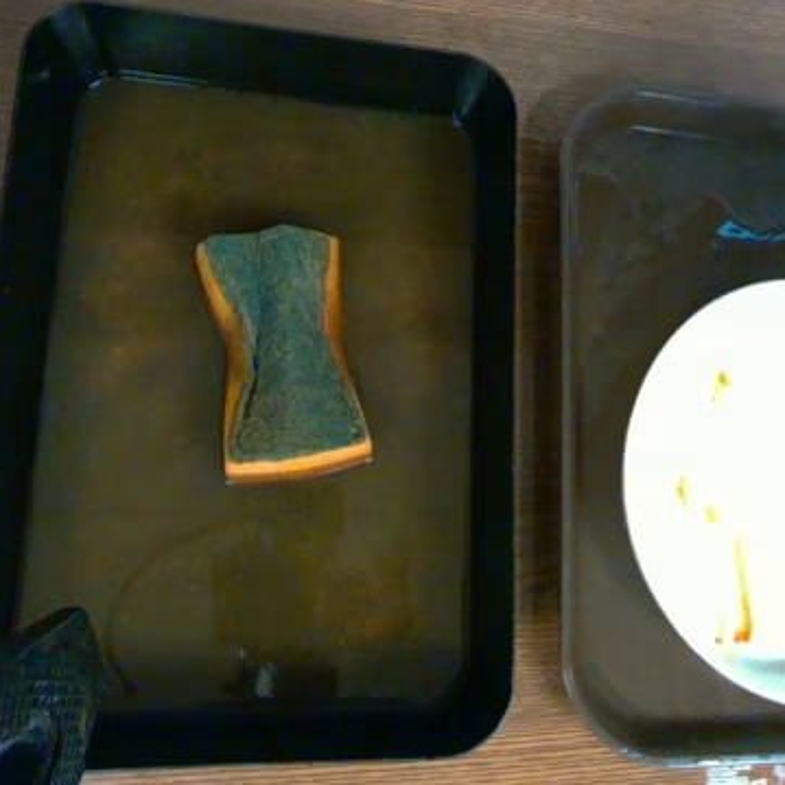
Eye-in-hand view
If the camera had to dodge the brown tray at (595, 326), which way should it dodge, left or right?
Left.
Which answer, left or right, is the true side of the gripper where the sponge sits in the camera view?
Left.
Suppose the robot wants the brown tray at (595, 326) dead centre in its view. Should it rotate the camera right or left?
Right.
